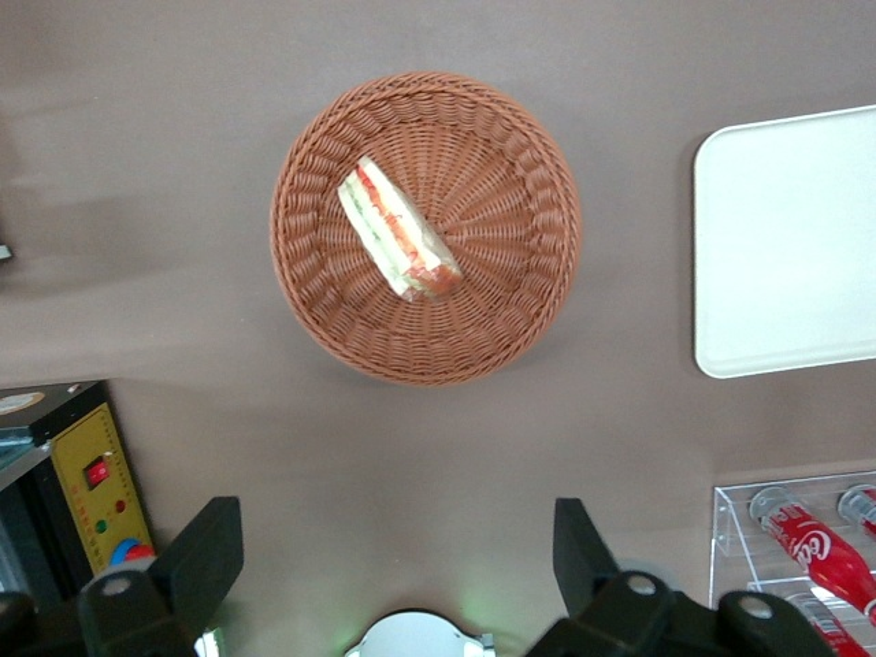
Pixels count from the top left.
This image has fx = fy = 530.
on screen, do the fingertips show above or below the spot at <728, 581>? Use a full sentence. In the image, the fingertips are above the spot at <728, 581>.
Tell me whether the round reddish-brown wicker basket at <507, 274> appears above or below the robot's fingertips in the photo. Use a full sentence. In the photo, the round reddish-brown wicker basket at <507, 274> is above the robot's fingertips.
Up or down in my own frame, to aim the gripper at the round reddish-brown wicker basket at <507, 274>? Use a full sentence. For pointing at the round reddish-brown wicker basket at <507, 274>, the required vertical shift in the gripper's own frame is up.
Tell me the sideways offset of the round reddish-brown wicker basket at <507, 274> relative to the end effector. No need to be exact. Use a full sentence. The lateral shift required before the jaws line up with the round reddish-brown wicker basket at <507, 274> is 8 cm to the right.
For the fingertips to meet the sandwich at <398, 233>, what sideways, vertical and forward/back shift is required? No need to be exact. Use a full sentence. From the current fingertip position, the sandwich at <398, 233> is reached by moving 2 cm to the left, 9 cm up and 31 cm forward.
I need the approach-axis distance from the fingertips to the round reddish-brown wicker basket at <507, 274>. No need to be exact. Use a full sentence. Along where the gripper points, the separation between its tips and the round reddish-brown wicker basket at <507, 274> is 40 cm.
